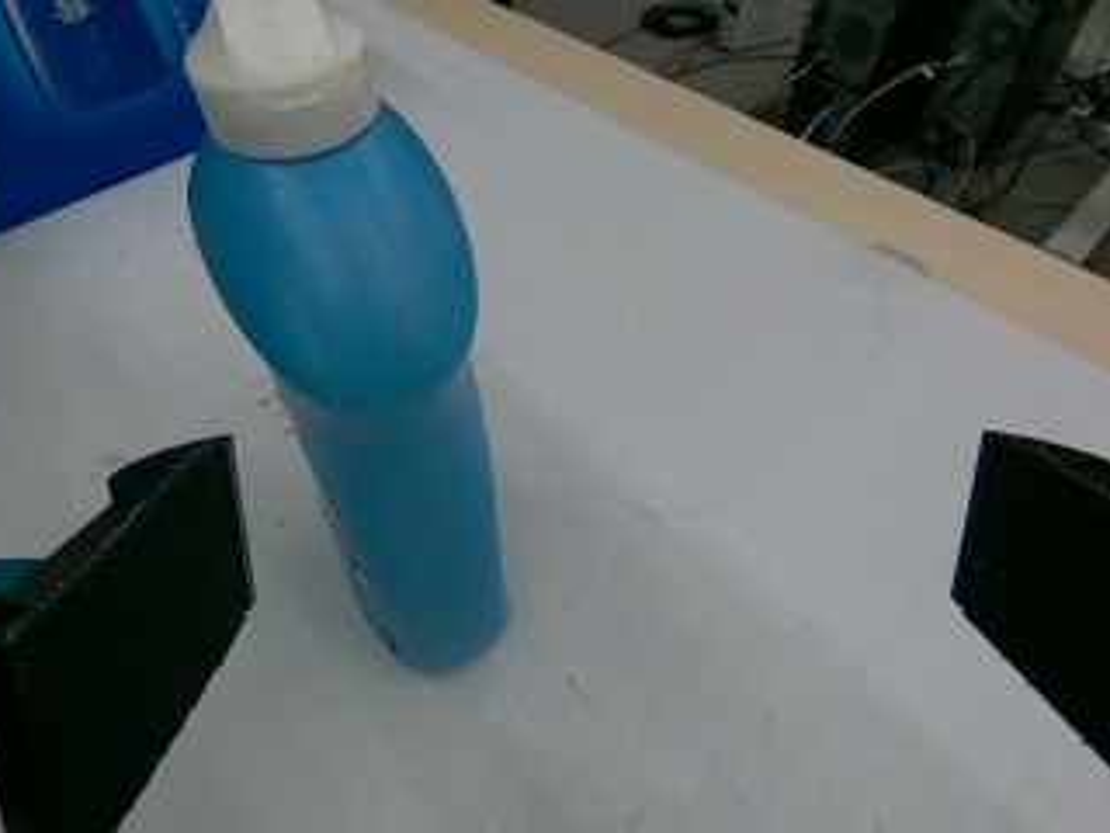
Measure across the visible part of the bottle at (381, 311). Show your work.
Physical span ≈ 4.3 cm
Opposite edges: (268, 363), (474, 270)
Span in the image = √((474 − 268)² + (363 − 270)²) = 226 px
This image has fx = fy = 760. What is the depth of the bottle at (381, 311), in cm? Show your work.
Depth = focal length × physical span / span in the image = 760 × 4.3 / 226 = 14.5 cm
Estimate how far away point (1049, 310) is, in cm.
38.3
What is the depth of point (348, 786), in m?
0.234
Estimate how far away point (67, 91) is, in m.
0.398
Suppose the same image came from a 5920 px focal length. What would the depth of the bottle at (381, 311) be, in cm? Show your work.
Depth = focal length × physical span / span in the image = 5920 × 4.3 / 226 = 112.6 cm
